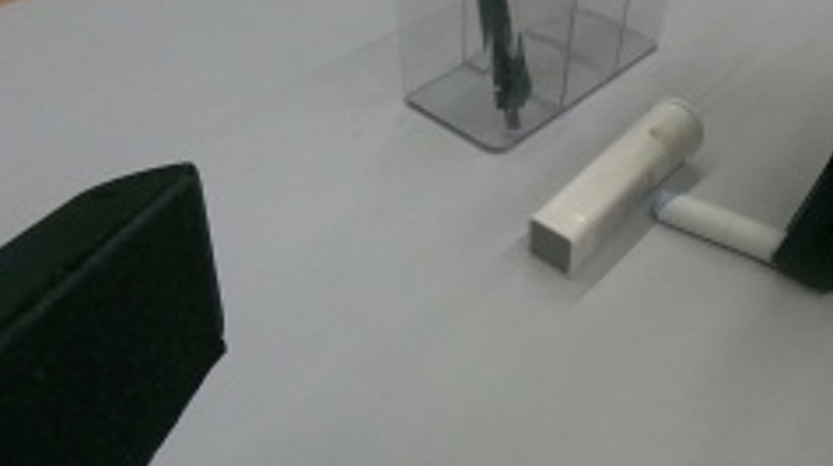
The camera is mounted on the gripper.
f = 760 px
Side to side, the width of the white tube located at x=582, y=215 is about 2.2 cm.
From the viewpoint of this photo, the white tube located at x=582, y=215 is 26.2 cm away.
